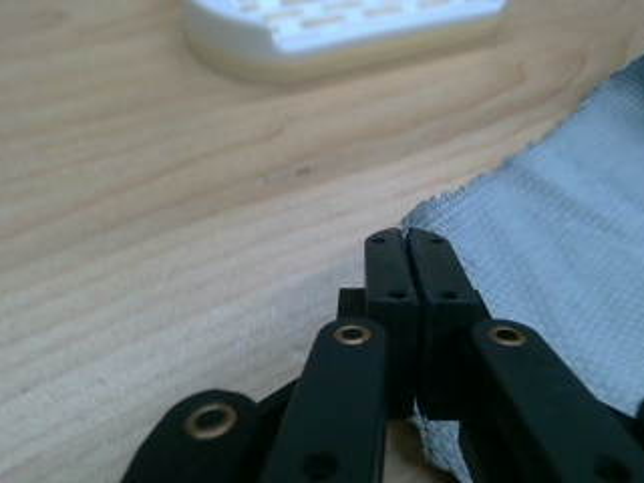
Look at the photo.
<question>please estimate depth for pixel <373, 107>
Give it in cm. Return JSON.</question>
<answer>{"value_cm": 17.4}</answer>
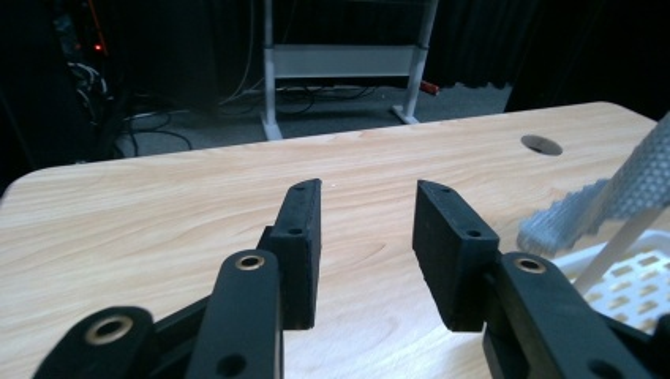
<question>please estimate depth for the rack at <632, 277>
Give it in cm. Return JSON.</question>
<answer>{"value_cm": 25.1}</answer>
